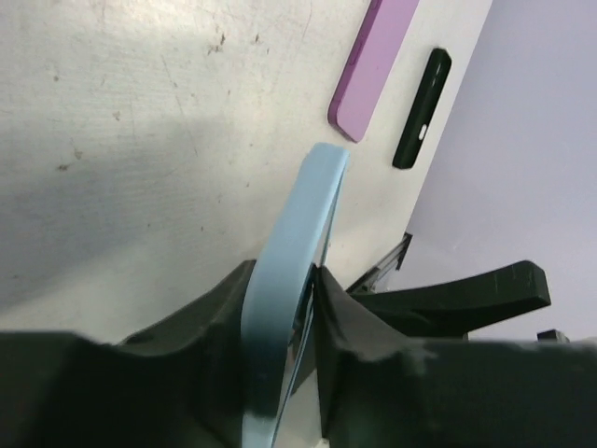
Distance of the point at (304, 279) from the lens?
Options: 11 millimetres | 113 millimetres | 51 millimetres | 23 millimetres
113 millimetres
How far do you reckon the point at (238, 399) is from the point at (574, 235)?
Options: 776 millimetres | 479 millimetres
776 millimetres
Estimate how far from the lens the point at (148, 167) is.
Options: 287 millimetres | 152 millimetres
152 millimetres
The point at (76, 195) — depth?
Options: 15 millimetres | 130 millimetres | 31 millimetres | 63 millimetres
130 millimetres
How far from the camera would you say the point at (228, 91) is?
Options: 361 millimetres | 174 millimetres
174 millimetres
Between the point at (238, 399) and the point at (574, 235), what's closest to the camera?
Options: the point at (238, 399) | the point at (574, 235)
the point at (238, 399)
